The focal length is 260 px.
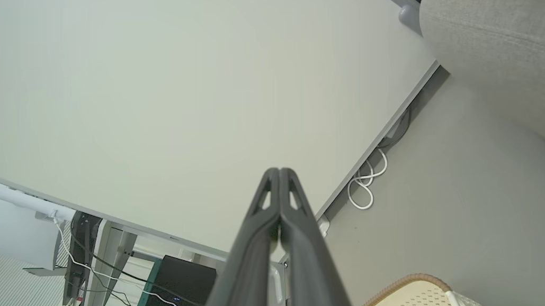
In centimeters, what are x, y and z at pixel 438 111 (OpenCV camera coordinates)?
(46.2, -11.6, 70.5)

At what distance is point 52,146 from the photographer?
2.509 feet

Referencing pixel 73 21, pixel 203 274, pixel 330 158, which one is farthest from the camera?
pixel 203 274

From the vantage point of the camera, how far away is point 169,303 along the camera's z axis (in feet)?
5.581

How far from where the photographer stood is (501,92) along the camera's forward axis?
0.278 metres

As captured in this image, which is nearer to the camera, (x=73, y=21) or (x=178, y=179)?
(x=73, y=21)

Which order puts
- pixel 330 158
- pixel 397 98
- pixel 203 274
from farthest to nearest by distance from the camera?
pixel 203 274 > pixel 330 158 > pixel 397 98

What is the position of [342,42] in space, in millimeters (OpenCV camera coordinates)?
(177, -279, 655)

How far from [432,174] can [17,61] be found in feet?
3.563

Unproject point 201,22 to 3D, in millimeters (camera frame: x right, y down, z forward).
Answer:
(-168, -307, 623)

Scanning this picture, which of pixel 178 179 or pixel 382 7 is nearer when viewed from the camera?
pixel 382 7

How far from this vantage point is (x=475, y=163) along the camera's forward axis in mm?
546

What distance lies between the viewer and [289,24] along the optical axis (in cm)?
63.1

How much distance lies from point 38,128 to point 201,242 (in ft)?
2.039

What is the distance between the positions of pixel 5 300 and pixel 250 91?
2921 millimetres

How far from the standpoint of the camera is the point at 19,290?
84.15 inches

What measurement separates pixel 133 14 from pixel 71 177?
0.548 metres

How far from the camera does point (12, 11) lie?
0.589 metres

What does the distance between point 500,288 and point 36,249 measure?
1554 millimetres

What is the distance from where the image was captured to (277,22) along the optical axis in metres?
0.629

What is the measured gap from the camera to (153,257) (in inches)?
93.08

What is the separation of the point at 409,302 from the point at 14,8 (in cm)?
104.8

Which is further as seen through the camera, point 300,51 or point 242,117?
point 242,117
